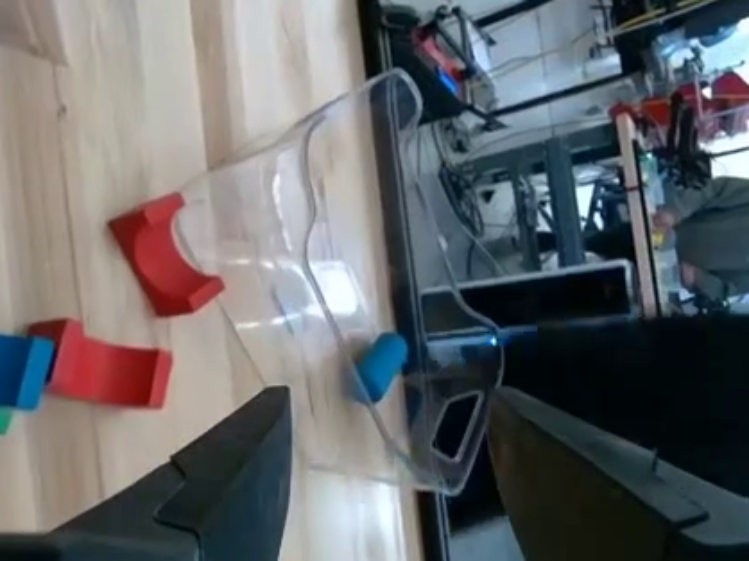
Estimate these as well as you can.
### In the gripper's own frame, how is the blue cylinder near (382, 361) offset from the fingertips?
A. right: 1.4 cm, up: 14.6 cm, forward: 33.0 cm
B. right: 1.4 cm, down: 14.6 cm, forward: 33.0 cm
B.

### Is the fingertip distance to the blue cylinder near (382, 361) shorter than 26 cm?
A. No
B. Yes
A.

